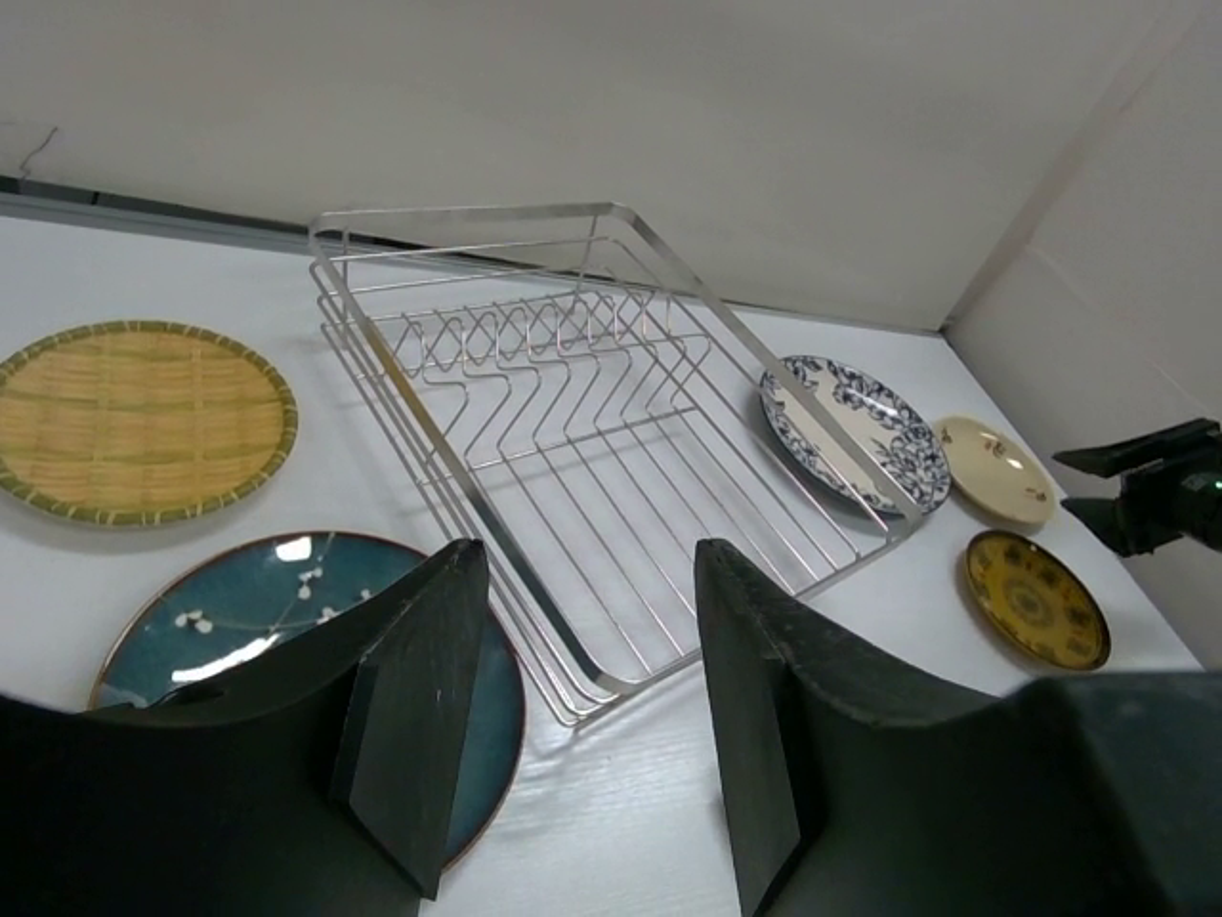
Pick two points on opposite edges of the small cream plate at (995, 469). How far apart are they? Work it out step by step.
Actual span ≈ 15.4 cm
Edges: (933, 426), (1051, 514)
Apparent span = √((1051 - 933)² + (514 - 426)²) = 147 px
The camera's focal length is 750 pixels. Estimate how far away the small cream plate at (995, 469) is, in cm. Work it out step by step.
Depth = focal length × actual span / apparent span = 750 × 15.4 / 147 = 78.6 cm
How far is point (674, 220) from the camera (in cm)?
80.6
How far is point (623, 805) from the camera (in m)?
0.44
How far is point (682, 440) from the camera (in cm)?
67.9
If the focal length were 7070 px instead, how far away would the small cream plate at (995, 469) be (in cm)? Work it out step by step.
Depth = focal length × actual span / apparent span = 7070 × 15.4 / 147 = 740.7 cm
